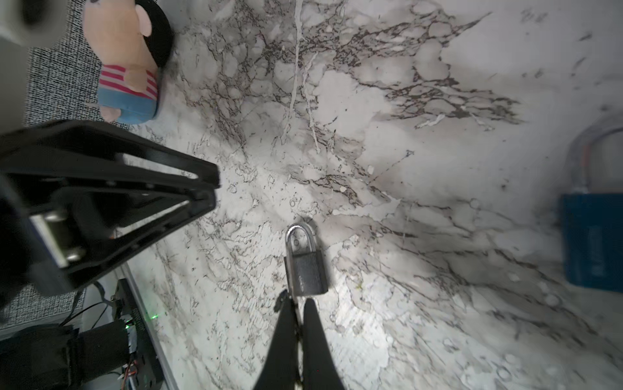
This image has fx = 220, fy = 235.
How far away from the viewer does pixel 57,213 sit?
97 millimeters.
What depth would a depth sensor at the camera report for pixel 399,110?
140 millimeters.
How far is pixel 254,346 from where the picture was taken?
202 millimeters.
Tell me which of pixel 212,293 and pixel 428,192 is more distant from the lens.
Pixel 212,293.
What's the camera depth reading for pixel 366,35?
156 millimeters.
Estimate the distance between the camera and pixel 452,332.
117 millimeters.
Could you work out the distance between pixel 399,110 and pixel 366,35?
60 millimeters.
